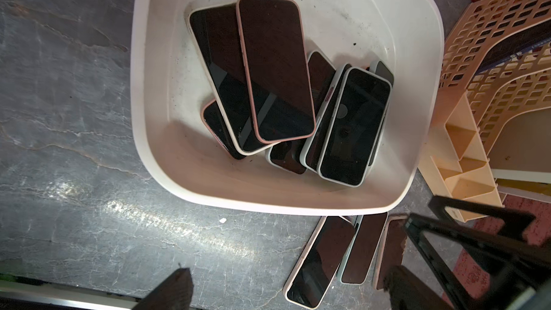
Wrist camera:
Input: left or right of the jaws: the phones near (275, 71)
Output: To grasp the phones near (275, 71), the jaws have to slide left.
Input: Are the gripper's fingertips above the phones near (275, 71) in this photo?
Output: No.
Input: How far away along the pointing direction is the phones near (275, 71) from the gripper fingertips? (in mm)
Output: To be level with the phones near (275, 71), the gripper must still advance 181 millimeters.
